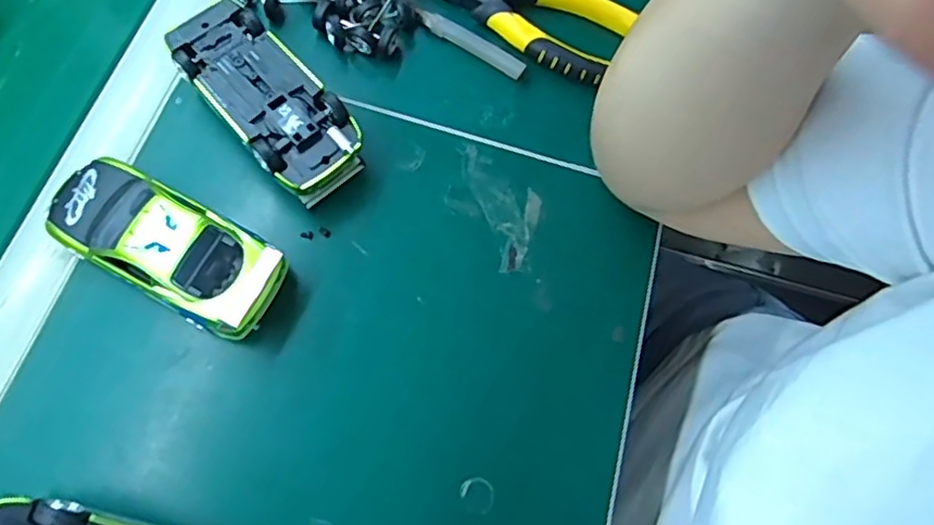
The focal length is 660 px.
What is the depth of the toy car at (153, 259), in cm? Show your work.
Opposite edges: (61, 184), (270, 307)
Physical size ~ 12.5 cm
Apparent size = sqrt((270 - 61)**2 + (307 - 184)**2) = 243 px
Depth = focal length * physical size / apparent size = 660 * 12.5 / 243 = 34.0 cm
